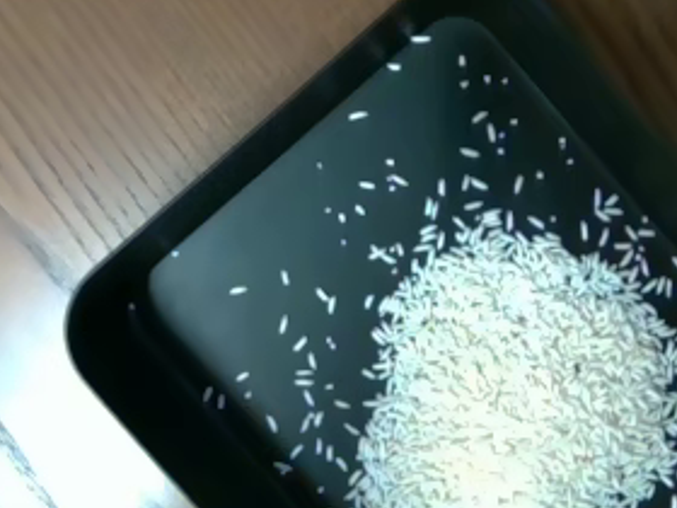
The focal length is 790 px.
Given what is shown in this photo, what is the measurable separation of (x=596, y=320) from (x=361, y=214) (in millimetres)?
92

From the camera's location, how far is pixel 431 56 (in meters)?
0.274

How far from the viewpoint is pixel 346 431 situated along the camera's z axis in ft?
0.968

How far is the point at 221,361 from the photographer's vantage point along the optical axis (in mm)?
293

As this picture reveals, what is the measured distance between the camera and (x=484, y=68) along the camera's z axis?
0.275 meters

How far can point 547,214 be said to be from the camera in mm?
281

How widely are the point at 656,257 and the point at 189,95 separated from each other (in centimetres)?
17.7

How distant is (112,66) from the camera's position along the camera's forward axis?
0.920ft

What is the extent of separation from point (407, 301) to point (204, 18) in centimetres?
12.6

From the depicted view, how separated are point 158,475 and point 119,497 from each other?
1.8 cm

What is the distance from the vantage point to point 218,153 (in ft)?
0.932

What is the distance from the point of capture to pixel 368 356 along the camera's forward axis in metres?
0.291

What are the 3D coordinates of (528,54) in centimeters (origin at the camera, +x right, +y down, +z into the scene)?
(6.6, -7.0, 27.1)

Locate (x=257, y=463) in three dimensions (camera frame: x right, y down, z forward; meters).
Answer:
(-0.030, 0.077, 0.298)

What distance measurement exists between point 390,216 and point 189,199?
0.072 meters

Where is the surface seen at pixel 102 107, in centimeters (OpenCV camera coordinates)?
(-8.6, -5.4, 28.3)

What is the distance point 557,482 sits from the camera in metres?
0.295

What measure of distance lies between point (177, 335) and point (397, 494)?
100 millimetres
